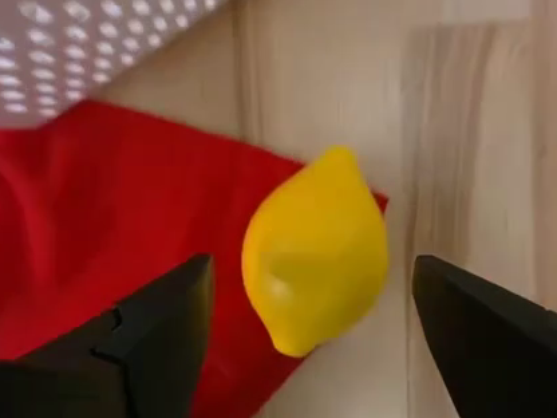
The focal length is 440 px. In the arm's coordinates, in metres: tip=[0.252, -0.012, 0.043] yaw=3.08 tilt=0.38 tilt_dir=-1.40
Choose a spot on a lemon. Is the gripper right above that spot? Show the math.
Lemon: at (315, 269)
Spot straight below the gripper: (315, 266)
Error right in the picture ≈ 0.000 m
Error up in the picture ≈ -0.001 m
Picture right, in the arm's axes = (cos(yaw), sin(yaw)) = (cos(3.08), sin(3.08)) = (-0.998, 0.062)
Picture up, in the arm's axes = (-sin(yaw), cos(yaw)) = (-0.062, -0.998)
Move = error right · picture right + error up · picture up = 0.000 · (-0.998, 0.062) + (-0.001) · (-0.062, -0.998) = (0.000, 0.001) m
Target = tip + move = (0.252, -0.012) + (0.000, 0.001) = (0.252, -0.011) m
Distance to move = √(0.000² + 0.001²) = 0.001 m
Lined up (within 0.02 m)? 0.001 < 0.02, so yes
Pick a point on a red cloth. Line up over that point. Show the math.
Red cloth: at (3, 247)
Spot straight below the gripper: (315, 266)
Error right in the picture ≈ -0.114 m
Error up in the picture ≈ 0.002 m
Picture right, in the arm's axes = (cos(yaw), sin(yaw)) = (cos(3.08), sin(3.08)) = (-0.998, 0.062)
Picture up, in the arm's axes = (-sin(yaw), cos(yaw)) = (-0.062, -0.998)
Move = error right · picture right + error up · picture up = -0.114 · (-0.998, 0.062) + 0.002 · (-0.062, -0.998) = (0.114, -0.009) m
Target = tip + move = (0.252, -0.012) + (0.114, -0.009) = (0.366, -0.021) m
Distance to move = √(0.114² + (-0.009)²) = 0.114 m
Lined up to begin with (within 0.02 m)? 0.114 ≥ 0.02, so no
